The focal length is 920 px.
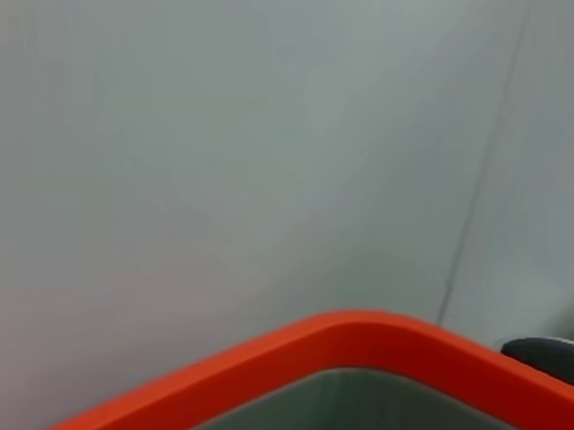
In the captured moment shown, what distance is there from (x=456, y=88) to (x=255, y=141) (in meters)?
0.144

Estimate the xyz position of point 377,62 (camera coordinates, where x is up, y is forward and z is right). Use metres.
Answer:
(0.063, 0.395, 0.037)

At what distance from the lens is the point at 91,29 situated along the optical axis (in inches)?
10.64

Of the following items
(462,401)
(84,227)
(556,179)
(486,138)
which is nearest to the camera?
(84,227)

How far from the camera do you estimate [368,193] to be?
1.429 ft

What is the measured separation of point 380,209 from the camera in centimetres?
45.2

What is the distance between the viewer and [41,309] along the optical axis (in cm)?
30.0

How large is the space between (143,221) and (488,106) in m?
0.237

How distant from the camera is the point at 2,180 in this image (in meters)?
0.266

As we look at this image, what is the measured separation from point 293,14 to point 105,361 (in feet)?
0.473

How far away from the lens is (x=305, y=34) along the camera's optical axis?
1.145 ft

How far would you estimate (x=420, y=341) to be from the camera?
0.374 metres

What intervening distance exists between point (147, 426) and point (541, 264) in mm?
423

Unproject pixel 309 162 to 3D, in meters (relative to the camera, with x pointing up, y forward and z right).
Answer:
(0.022, 0.387, 0.009)

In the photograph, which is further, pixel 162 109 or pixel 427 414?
pixel 427 414

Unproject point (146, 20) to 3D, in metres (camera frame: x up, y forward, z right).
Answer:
(0.060, 0.285, -0.043)

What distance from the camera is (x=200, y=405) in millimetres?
326

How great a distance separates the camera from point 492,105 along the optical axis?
1.636 feet

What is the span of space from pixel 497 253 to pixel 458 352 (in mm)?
234

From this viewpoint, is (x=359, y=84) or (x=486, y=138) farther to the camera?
(x=486, y=138)

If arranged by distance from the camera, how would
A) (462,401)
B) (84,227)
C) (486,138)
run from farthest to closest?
(486,138)
(462,401)
(84,227)

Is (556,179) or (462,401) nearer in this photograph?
(462,401)

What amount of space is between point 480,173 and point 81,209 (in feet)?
0.931
